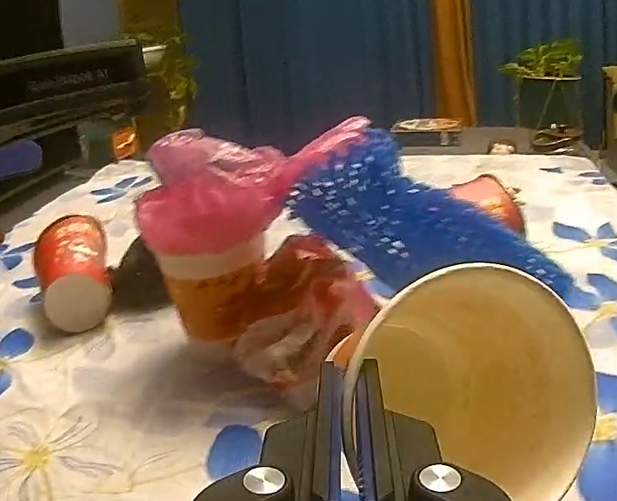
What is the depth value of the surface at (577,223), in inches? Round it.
Roughly 17 inches.

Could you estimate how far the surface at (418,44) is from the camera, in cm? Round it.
Roughly 310 centimeters.

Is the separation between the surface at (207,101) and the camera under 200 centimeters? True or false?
False.

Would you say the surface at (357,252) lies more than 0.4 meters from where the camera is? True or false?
False.

